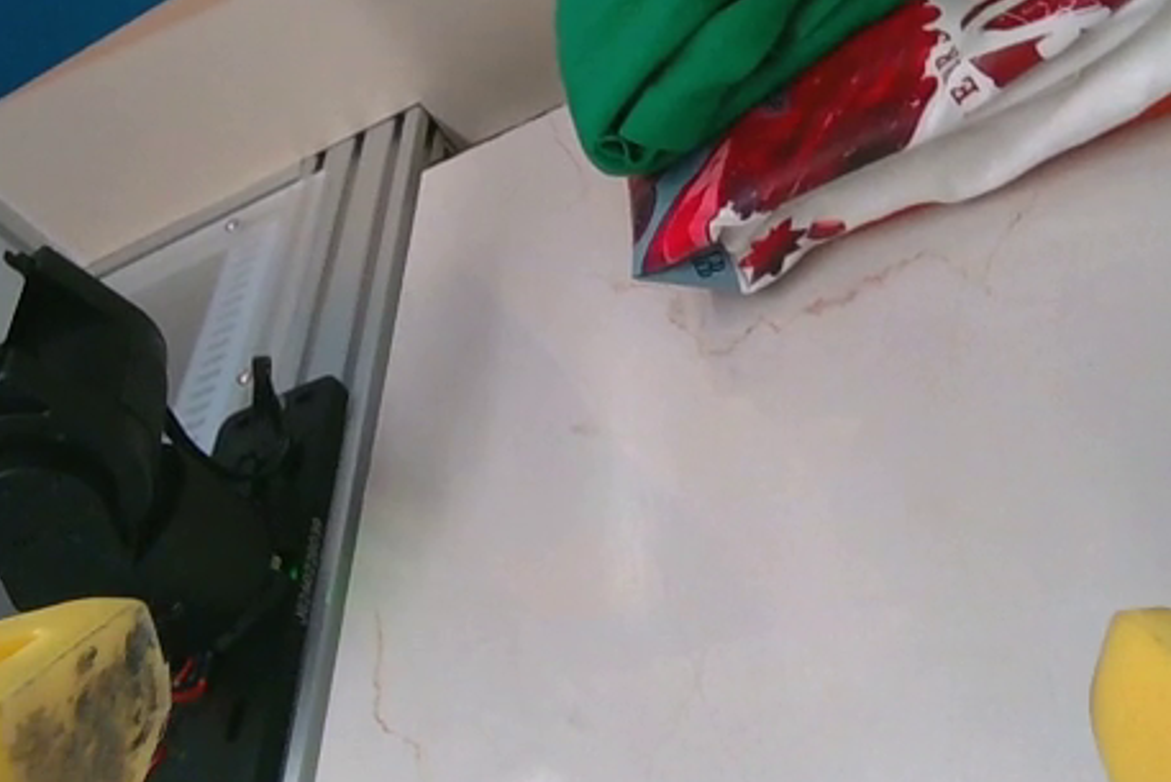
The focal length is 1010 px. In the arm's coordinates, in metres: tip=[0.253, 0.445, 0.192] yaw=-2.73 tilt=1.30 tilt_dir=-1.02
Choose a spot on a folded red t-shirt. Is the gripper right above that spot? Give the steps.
Folded red t-shirt: at (951, 62)
Spot straight below the gripper: below the picture
Offset right in the picture ≈ 0.058 m
Offset up in the picture ≈ 0.230 m
Picture right, in the arm's axes = (cos(yaw), sin(yaw)) = (cos(-2.73), sin(-2.73)) = (-0.916, -0.400)
Picture up, in the arm's axes = (-sin(yaw), cos(yaw)) = (0.400, -0.916)
Move = offset right · picture right + offset up · picture up = 0.058 · (-0.916, -0.400) + 0.230 · (0.400, -0.916) = (0.039, -0.234) m
Goal = tip + move = (0.253, 0.445) + (0.039, -0.234) = (0.292, 0.211) m
Distance to move = √(0.039² + (-0.234)²) = 0.237 m
Lined up (within 0.02 m)? 0.237 ≥ 0.02, so no
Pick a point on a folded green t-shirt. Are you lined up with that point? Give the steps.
Folded green t-shirt: at (682, 62)
Spot straight below the gripper: below the picture
Offset right in the picture ≈ -0.019 m
Offset up in the picture ≈ 0.236 m
Picture right, in the arm's axes = (cos(yaw), sin(yaw)) = (cos(-2.73), sin(-2.73)) = (-0.916, -0.400)
Picture up, in the arm's axes = (-sin(yaw), cos(yaw)) = (0.400, -0.916)
Move = offset right · picture right + offset up · picture up = -0.019 · (-0.916, -0.400) + 0.236 · (0.400, -0.916) = (0.112, -0.209) m
Goal = tip + move = (0.253, 0.445) + (0.112, -0.209) = (0.365, 0.236) m
Distance to move = √(0.112² + (-0.209)²) = 0.237 m
Lined up (within 0.02 m)? 0.237 ≥ 0.02, so no
